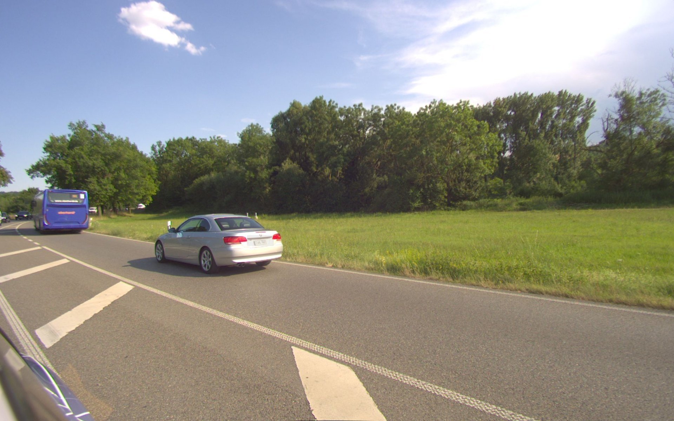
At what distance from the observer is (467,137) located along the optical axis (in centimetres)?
4008

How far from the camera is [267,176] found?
2292 inches

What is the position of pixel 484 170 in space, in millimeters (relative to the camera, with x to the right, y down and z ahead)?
(17629, -4369, 40292)

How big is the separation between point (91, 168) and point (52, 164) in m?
4.94

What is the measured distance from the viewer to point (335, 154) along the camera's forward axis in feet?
168

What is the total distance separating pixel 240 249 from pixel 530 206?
3674 cm

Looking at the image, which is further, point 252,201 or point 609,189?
point 252,201

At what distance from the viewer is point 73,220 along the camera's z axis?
890 inches

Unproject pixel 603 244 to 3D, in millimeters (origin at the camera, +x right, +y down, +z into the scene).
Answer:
(9331, 1181, 12038)

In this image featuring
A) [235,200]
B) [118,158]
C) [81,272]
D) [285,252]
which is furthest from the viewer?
[235,200]

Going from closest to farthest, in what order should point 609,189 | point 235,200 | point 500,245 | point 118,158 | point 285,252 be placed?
point 285,252 < point 500,245 < point 609,189 < point 118,158 < point 235,200

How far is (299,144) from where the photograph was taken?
58869 millimetres

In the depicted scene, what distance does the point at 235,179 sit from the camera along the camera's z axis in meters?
73.3

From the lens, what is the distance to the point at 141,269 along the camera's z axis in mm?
9095

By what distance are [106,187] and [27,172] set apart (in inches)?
403

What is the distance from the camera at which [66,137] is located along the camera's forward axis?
58936mm

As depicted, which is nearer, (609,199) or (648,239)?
(648,239)

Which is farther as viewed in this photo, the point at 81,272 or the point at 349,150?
the point at 349,150

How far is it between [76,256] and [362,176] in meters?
40.4

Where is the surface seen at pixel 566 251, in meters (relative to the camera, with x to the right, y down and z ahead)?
(7.40, 1.28, 11.05)

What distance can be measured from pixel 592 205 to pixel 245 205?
50.1 meters

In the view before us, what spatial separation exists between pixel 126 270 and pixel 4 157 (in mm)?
53411

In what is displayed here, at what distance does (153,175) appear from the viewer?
75985 mm
